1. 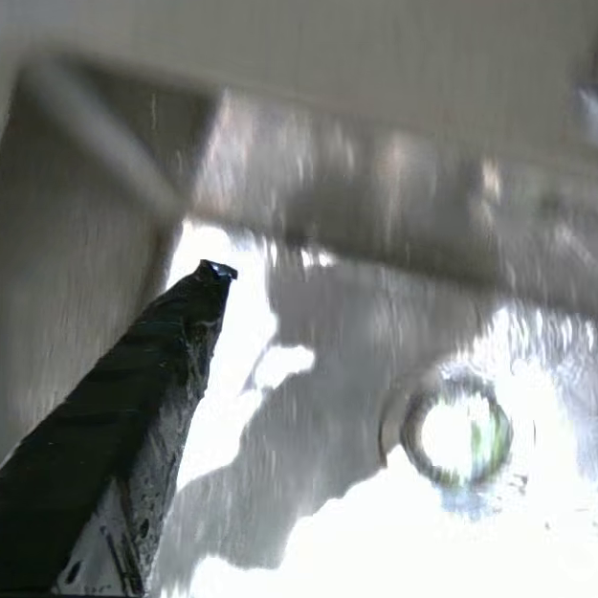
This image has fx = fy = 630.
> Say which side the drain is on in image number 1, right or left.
Right
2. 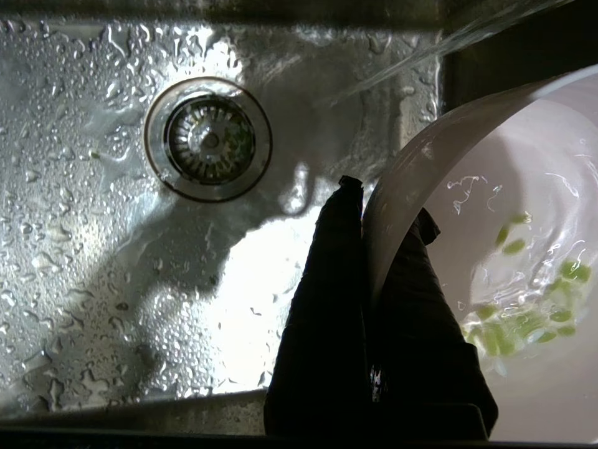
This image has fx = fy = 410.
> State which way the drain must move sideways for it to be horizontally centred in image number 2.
Right
